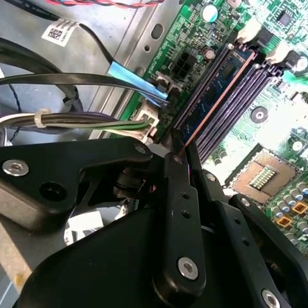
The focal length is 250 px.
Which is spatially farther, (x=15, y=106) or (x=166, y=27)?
(x=15, y=106)

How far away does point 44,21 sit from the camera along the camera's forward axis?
0.515 ft

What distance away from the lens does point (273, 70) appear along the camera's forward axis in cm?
14.0

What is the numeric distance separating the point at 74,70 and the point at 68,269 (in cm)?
14.5

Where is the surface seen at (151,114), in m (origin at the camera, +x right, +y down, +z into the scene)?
(-0.001, -0.023, 0.150)

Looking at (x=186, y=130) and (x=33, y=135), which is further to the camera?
(x=33, y=135)

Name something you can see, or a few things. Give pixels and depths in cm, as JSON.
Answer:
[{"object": "ram", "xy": [220, 96], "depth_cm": 15.8}]

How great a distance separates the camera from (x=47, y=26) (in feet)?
0.520

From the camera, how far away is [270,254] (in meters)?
0.094

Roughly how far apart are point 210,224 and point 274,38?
4.58 inches

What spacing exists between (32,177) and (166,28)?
0.404 feet

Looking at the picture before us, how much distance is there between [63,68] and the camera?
0.563 ft

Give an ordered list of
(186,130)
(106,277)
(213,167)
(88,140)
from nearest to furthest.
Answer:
(106,277) → (88,140) → (186,130) → (213,167)

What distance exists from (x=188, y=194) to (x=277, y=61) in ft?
0.312

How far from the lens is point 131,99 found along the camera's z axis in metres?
0.169

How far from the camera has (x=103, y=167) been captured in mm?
93

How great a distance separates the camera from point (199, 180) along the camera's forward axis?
12.2 centimetres

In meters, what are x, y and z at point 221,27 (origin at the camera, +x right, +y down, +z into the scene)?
(0.039, -0.073, 0.143)
